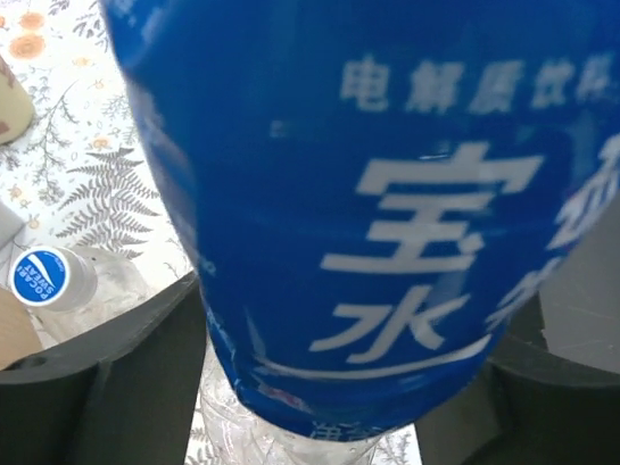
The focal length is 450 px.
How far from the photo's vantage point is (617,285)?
0.490m

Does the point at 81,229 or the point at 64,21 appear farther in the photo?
the point at 64,21

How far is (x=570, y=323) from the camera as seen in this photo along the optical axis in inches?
18.35

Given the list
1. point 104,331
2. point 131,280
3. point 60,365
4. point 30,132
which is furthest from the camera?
point 30,132

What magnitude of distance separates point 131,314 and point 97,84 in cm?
48.6

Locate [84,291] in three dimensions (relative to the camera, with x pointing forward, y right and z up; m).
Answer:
(0.227, -0.116, -0.030)

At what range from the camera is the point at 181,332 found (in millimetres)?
111

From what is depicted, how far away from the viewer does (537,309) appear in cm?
46.7

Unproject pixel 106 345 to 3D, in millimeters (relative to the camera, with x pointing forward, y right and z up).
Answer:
(86, -40, -22)

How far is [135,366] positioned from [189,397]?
0.041 metres

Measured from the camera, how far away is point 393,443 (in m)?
0.400

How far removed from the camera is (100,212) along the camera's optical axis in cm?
44.9

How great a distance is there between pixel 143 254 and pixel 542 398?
16.93 inches

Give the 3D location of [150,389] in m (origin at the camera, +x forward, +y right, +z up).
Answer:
(0.090, -0.032, -0.032)

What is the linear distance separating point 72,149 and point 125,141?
0.055 m

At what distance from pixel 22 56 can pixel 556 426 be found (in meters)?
0.626

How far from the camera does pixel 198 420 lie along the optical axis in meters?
0.389

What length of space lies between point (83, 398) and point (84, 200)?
1.439ft

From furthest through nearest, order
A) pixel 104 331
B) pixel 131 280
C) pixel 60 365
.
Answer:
1. pixel 131 280
2. pixel 104 331
3. pixel 60 365

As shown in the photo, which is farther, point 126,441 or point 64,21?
point 64,21

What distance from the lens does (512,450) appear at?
61 millimetres

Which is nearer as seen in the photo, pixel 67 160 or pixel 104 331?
pixel 104 331

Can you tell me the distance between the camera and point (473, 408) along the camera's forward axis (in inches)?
2.94
